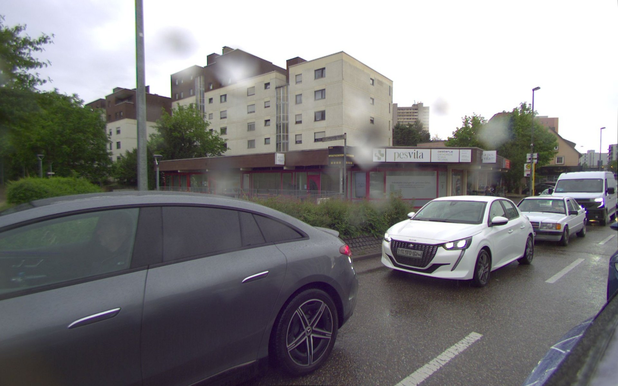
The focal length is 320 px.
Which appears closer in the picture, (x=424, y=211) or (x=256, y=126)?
(x=424, y=211)

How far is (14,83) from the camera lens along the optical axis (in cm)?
568

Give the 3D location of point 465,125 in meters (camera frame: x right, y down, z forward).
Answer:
(23.92, -9.16, 47.41)

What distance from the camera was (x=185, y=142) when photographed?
40.1 metres

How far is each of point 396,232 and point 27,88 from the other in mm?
7285

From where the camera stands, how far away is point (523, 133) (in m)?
43.2

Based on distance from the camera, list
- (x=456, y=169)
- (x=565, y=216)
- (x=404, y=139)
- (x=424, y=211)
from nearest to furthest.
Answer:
(x=424, y=211)
(x=565, y=216)
(x=456, y=169)
(x=404, y=139)

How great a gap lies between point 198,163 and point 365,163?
1786cm

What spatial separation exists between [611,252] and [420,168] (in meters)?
14.4

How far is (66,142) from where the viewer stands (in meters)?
36.4

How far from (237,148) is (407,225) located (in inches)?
1962

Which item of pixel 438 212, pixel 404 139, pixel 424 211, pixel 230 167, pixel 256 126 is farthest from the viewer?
pixel 404 139

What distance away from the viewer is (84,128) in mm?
36277

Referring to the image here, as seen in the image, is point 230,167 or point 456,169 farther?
point 230,167

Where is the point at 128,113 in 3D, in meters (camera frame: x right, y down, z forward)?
(-32.87, -13.57, 59.44)

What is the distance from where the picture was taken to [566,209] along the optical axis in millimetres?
9734

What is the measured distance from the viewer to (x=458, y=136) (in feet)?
158

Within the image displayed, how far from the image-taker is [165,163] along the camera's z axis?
35.7 meters

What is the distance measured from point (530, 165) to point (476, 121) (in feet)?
51.4

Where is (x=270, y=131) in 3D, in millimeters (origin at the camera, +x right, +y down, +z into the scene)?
(-5253, -8467, 48400)

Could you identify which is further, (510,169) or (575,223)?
(510,169)

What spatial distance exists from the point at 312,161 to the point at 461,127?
1155 inches

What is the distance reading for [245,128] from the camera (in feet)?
170
